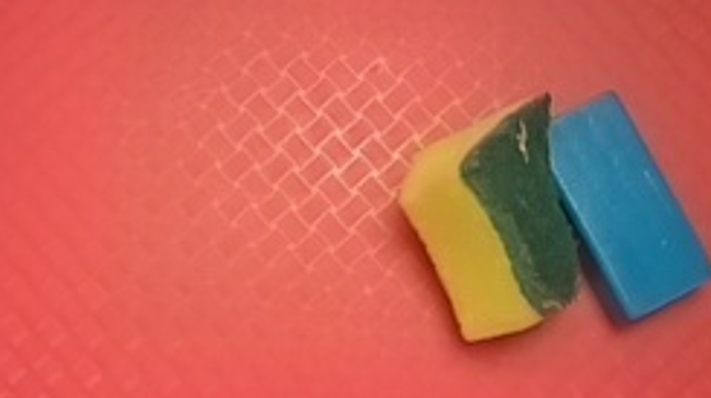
If the blue block at x=631, y=204 stays put and the green sponge is nudged so they touch, which way is the green sponge nudged, right or left, as the camera sees it?
Answer: right
If a cloth is pulled across the picture starting from the left edge, which gets covered first: the green sponge or the blue block at x=631, y=204?
Answer: the green sponge
